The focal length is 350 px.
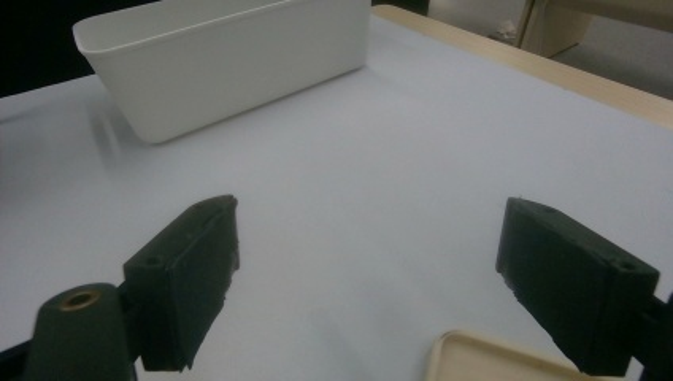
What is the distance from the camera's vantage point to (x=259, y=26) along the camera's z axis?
0.307m

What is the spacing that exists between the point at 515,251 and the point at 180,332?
83mm

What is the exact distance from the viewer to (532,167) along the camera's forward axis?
10.82 inches

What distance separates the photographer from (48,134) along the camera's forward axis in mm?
346

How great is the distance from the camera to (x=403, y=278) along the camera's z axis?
0.213 metres

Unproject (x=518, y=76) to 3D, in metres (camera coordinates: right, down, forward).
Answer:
(0.200, -0.124, 0.375)

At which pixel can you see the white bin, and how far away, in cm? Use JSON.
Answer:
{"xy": [221, 72], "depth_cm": 31.1}

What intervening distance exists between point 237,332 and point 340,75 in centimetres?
30.0

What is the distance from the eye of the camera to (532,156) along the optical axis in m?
0.284

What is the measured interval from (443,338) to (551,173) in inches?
6.70

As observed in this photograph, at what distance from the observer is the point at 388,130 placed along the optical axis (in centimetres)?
32.0

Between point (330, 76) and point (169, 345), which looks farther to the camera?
point (330, 76)

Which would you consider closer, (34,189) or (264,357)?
(264,357)

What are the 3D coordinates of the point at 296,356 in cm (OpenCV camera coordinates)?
(-2.1, 8.9, 18.5)

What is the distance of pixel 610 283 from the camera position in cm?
6.5

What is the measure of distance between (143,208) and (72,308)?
0.233 metres

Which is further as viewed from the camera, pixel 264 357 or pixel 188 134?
pixel 188 134

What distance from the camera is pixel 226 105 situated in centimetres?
33.3
